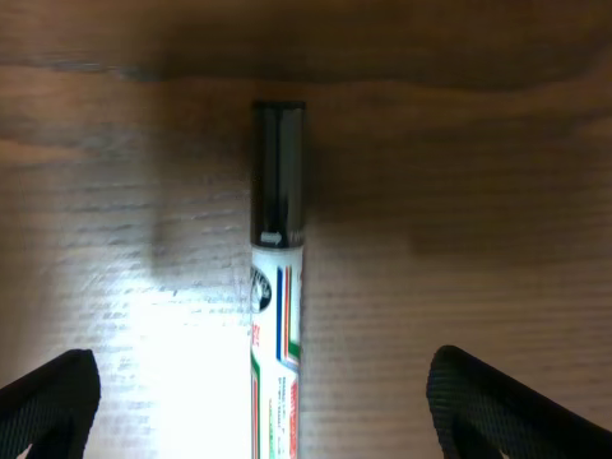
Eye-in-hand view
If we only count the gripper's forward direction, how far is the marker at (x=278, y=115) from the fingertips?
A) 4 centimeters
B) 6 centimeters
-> A
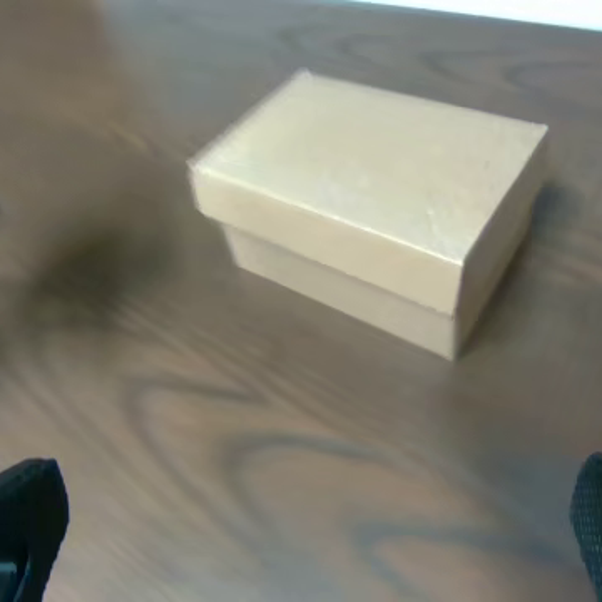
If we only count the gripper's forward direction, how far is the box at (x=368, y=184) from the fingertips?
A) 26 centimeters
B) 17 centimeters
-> A
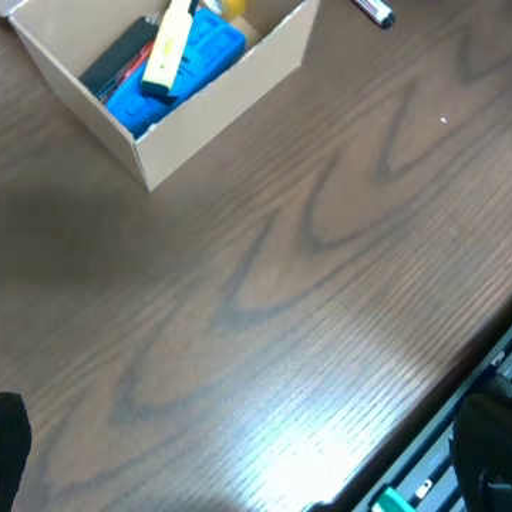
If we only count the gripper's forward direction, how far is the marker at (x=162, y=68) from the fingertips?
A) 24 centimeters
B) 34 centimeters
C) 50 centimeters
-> B
